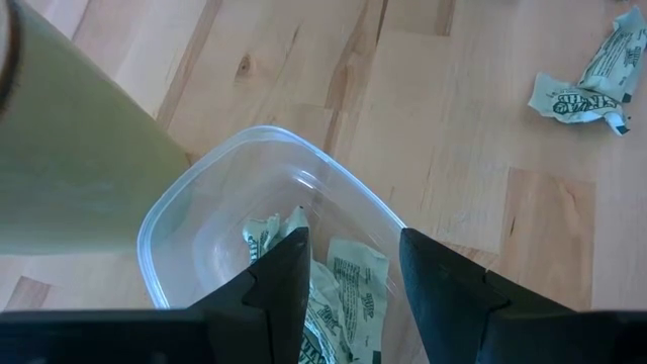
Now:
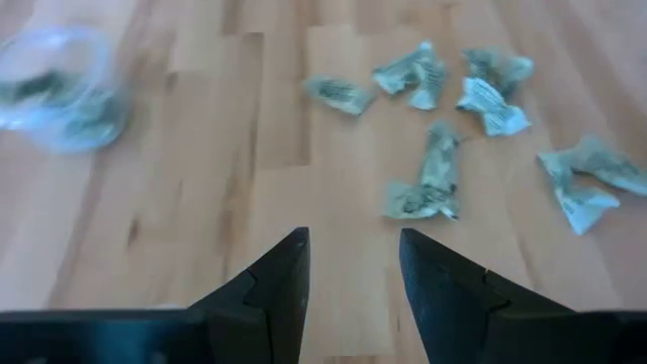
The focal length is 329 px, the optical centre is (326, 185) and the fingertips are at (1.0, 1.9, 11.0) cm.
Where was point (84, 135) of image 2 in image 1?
out of view
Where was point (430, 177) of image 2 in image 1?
[600, 78]
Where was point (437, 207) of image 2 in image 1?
[603, 112]
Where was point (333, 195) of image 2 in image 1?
[468, 76]
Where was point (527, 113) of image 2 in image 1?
out of view
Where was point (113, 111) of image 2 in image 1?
out of view
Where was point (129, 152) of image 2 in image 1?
out of view
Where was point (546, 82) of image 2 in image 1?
out of view
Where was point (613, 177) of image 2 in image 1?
out of view
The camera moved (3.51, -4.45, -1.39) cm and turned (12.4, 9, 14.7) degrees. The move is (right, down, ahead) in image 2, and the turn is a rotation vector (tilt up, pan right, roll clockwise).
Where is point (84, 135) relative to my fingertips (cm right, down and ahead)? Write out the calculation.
In image 1: out of view, so can't triangulate
Depth by eye ≈ 25.1 cm
Right of the camera ≈ -18.8 cm
Down from the camera ≈ -3.8 cm
Offset = (right, down, depth) − fingertips = (-18.8, -3.8, 25.1) − (1.0, 1.9, 11.0) = (-19.8, -5.7, 14.1) cm
Between the fingers? no
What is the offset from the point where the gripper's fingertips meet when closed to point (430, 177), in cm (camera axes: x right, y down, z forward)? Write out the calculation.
In image 1: (600, 78)
Lens distortion: small
Corrected for the turn = (600, 78) rotated by (-12.4, -9, -14.7) degrees = (489, 109)
Shift in y = 109 − 177 = -68 px
Pixels from centre = 109 − 185 = -76 px
Depth = (focal length × move down − pixels from centre × move ahead) ÷ shift = (329 × (-4.45) − (-76) × (-1.39)) ÷ (-68) = (-1464.05 − 105.64) ÷ (-68) = -1569.69 ÷ (-68) = 23.1 cm
Right of the camera = (x − centre x) × depth ÷ focal length = (430 − 326) × 23.1 ÷ 329 = 7.3 cm
Down from the camera = (y − centre y) × depth ÷ focal length = (177 − 185) × 23.1 ÷ 329 = -0.6 cm
Offset = (right, down, depth) − fingertips = (7.3, -0.6, 23.1) − (1.0, 1.9, 11.0) = (6.3, -2.5, 12.1) cm
Between the fingers? no
